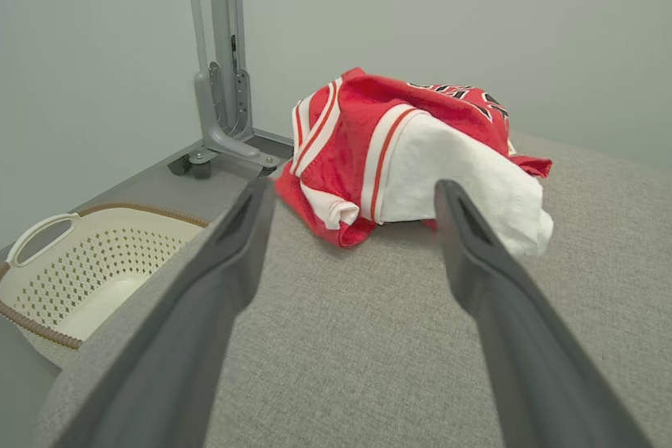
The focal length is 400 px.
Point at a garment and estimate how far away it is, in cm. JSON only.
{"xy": [390, 133], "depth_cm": 26.9}
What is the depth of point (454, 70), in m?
0.79
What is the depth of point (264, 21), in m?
0.93
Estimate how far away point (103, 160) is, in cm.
75.5
